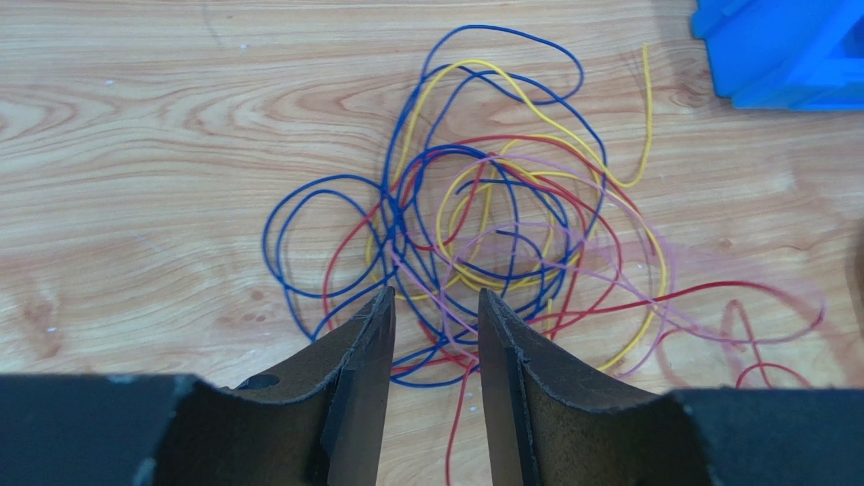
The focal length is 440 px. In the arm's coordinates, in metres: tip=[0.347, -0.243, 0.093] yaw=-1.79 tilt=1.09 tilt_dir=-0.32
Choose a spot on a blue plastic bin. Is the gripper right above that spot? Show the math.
Blue plastic bin: pixel (784, 44)
Where the gripper would land: (406, 314)
Gap right in the image: about 0.194 m
Gap up in the image: about 0.146 m
Image right, in the arm's axes = (cos(yaw), sin(yaw)) = (cos(-1.79), sin(-1.79)) = (-0.217, -0.976)
Image up, in the arm's axes = (-sin(yaw), cos(yaw)) = (0.976, -0.217)
Move = gap right * image right + gap up * image up = 0.194 * (-0.217, -0.976) + 0.146 * (0.976, -0.217) = (0.100, -0.221) m
Target = tip + move = (0.347, -0.243) + (0.100, -0.221) = (0.447, -0.464) m
Distance to move = sqrt(0.100^2 + (-0.221)^2) = 0.243 m
Lined up (within 0.02 m)? 0.243 >= 0.02, so no
